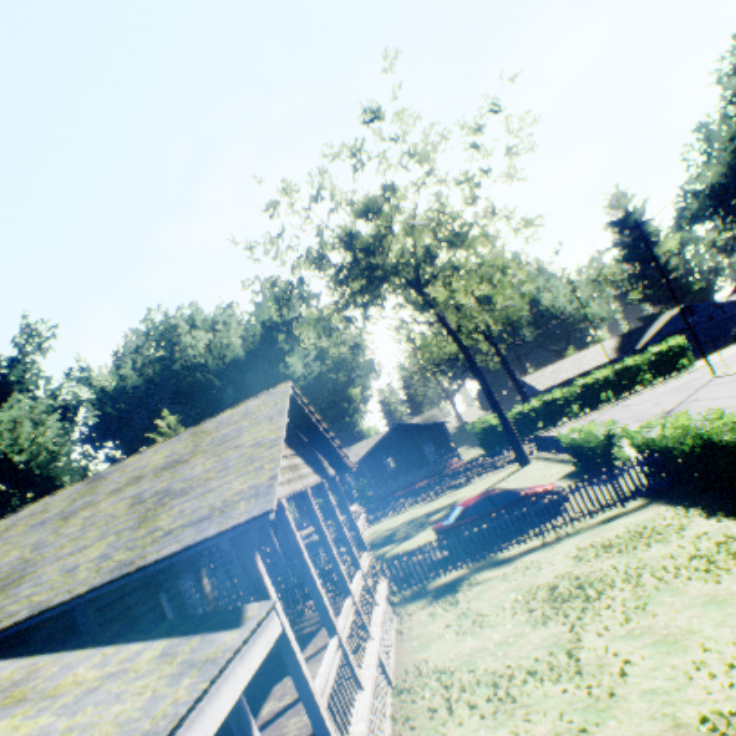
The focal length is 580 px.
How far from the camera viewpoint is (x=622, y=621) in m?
10.6

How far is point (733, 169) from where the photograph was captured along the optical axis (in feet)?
269

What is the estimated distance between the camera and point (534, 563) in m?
16.3

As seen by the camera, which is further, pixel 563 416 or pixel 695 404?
pixel 563 416

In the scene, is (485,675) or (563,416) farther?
(563,416)

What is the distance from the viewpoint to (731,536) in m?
12.8

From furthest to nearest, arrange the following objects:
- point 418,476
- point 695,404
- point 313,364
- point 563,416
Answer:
point 313,364 > point 418,476 > point 563,416 > point 695,404

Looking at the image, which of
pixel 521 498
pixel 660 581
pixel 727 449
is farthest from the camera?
pixel 521 498

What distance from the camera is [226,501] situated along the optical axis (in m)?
7.26

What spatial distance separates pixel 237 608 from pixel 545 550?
42.0 feet

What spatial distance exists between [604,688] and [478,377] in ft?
101

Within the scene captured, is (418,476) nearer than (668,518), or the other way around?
(668,518)

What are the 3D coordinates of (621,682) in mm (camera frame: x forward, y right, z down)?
(8617, 3719, 4732)

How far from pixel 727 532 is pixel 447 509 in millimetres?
21048

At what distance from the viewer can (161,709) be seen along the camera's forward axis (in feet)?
12.4

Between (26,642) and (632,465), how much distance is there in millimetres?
16992

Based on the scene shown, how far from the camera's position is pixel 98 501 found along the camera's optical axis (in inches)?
396

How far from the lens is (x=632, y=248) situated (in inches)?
3382

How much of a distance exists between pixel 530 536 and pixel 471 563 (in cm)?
203

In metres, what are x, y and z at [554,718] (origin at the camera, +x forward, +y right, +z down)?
(8.27, 2.69, 5.16)

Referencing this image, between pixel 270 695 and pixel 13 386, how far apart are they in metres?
42.4

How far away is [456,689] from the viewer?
1021cm

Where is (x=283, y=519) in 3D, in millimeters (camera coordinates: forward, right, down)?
(9492, -1473, 2625)
